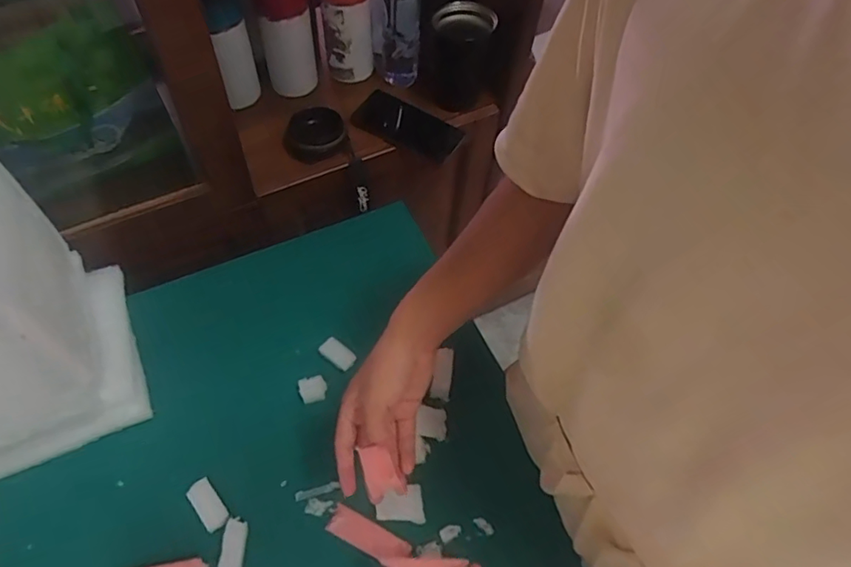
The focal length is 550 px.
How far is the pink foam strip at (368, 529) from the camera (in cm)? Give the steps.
Edges: (334, 512), (411, 556)
True span ≈ 9.1 cm
Span in the image = √((411 − 334)² + (556 − 512)²) = 89 px
Depth = focal length × true span ÷ span in the image = 550 × 9.1 ÷ 89 = 56.2 cm
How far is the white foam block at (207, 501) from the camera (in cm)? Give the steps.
Edges: (194, 482), (221, 527)
True span ≈ 5.6 cm
Span in the image = √((221 − 194)² + (527 − 482)²) = 52 px
Depth = focal length × true span ÷ span in the image = 550 × 5.6 ÷ 52 = 59.2 cm
